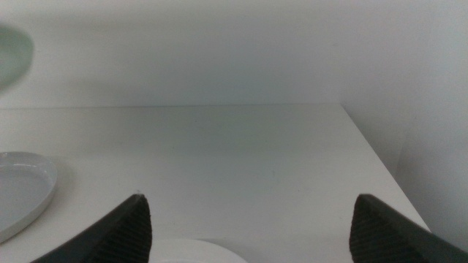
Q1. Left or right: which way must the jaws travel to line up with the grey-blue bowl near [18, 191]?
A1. Left

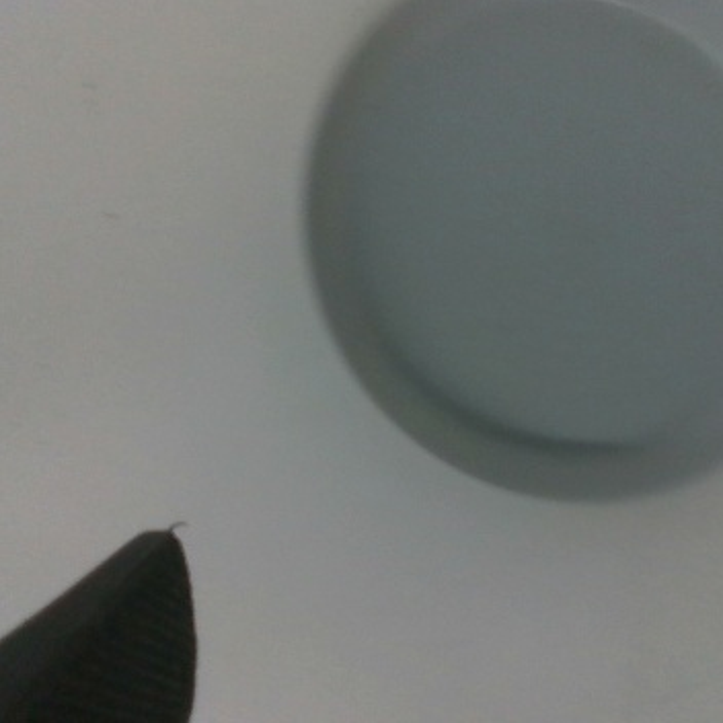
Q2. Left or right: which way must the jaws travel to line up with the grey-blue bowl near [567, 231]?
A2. Right

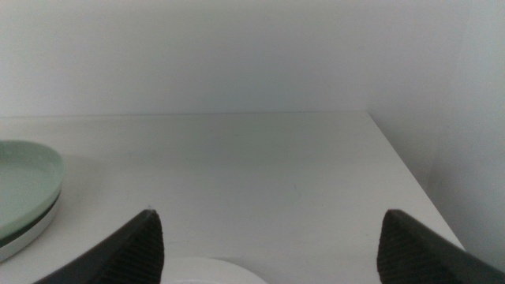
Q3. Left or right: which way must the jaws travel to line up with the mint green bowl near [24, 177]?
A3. Left

